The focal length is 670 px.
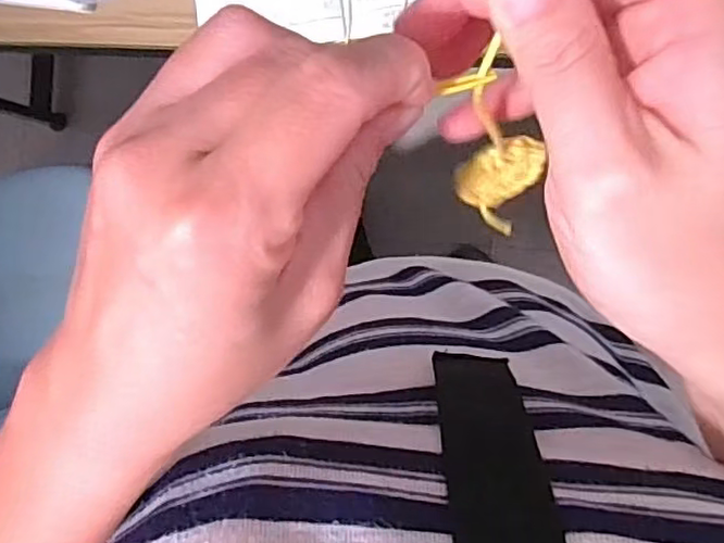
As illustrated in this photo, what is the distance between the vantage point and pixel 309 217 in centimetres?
17.2

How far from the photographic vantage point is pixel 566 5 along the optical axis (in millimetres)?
157

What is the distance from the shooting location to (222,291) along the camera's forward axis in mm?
145

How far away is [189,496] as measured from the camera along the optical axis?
0.21 meters

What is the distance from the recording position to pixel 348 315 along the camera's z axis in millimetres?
369

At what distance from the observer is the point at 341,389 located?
30.1cm

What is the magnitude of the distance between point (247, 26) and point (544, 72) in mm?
74

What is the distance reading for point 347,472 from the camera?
21.9 centimetres

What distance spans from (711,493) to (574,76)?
141mm

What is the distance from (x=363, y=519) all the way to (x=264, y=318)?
8.2 cm

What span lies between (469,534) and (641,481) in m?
0.06

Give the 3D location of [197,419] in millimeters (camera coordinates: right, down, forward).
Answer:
(-46, 40, 182)

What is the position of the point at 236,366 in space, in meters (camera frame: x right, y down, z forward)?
(-0.032, 0.023, 0.164)

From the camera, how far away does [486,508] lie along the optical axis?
212 millimetres

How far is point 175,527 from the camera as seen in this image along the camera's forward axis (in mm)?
205

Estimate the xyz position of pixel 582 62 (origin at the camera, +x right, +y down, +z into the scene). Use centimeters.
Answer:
(5.0, -4.9, 15.9)
